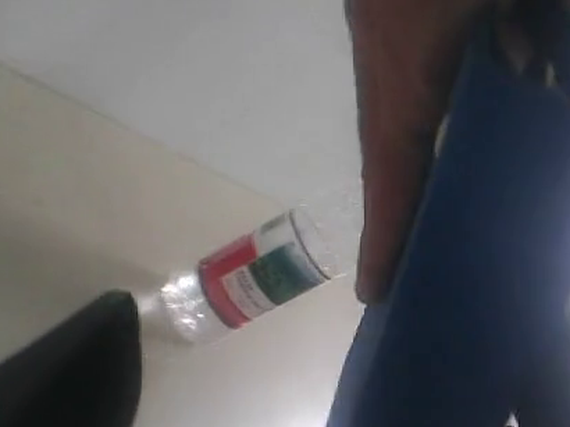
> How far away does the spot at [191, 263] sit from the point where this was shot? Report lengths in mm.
I'd say 628 millimeters.
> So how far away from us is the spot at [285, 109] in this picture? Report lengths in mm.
It's 702 millimeters away.
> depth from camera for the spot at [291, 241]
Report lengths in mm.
525 millimeters, roughly.
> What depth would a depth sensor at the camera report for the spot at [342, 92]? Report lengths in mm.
About 703 millimeters from the camera.
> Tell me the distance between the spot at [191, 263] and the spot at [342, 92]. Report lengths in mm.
Just about 235 millimeters.
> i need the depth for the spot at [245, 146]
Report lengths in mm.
It's roughly 742 millimeters from the lens.
